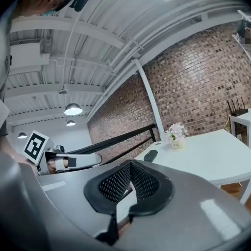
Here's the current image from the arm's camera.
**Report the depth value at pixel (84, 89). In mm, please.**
Depth: 2212 millimetres.

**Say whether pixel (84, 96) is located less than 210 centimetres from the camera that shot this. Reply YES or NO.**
NO.

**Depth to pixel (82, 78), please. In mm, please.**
1957 millimetres from the camera.

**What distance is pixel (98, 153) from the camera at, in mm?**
4664 millimetres from the camera.

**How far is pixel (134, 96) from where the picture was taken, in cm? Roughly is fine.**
I'd estimate 181 centimetres.

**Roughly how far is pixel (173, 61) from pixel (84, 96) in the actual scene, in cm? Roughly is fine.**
About 349 centimetres.

